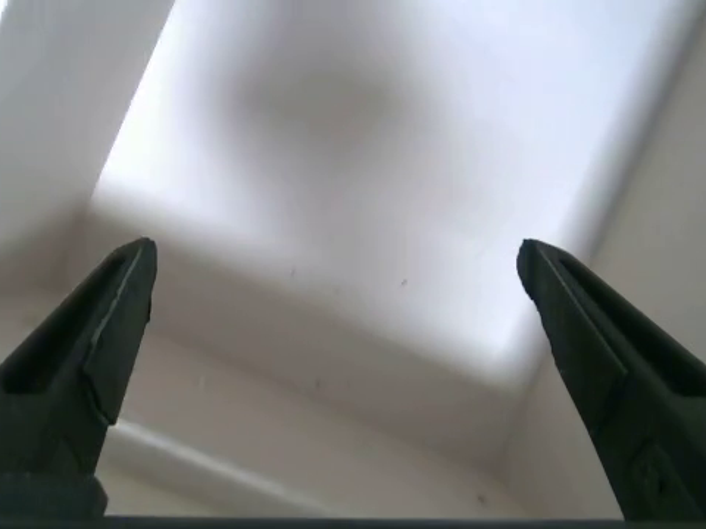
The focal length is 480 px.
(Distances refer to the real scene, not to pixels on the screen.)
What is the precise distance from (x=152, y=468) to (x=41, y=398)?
113 millimetres

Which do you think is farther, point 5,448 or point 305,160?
point 305,160

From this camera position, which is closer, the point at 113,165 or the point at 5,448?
the point at 5,448

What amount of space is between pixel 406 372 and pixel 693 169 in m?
0.203

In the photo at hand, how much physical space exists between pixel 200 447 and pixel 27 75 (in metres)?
0.158

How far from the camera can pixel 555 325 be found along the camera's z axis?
0.367 feet

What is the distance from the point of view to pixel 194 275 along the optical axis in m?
0.296

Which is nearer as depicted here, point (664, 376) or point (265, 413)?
point (664, 376)

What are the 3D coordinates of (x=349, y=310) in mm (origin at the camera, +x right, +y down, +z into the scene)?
(-3, 30, 316)

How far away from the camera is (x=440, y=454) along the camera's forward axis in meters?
0.319

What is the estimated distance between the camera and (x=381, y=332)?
0.321m

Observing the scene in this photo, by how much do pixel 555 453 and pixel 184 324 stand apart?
0.233 meters

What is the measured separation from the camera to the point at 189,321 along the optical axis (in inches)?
11.67

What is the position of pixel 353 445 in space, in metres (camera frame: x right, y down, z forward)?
(0.000, 0.098, 0.259)

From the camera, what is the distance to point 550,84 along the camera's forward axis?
319mm

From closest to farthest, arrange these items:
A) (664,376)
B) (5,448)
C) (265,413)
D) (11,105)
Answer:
(5,448)
(664,376)
(11,105)
(265,413)

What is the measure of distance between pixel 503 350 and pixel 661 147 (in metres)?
0.162

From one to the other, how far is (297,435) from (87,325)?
171 mm

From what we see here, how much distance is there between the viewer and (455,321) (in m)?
0.330

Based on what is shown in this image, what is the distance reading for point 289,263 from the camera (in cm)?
30.6

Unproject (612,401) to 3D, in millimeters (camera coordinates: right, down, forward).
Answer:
(47, 25, 92)

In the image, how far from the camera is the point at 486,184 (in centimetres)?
31.8

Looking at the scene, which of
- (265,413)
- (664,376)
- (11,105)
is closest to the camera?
(664,376)
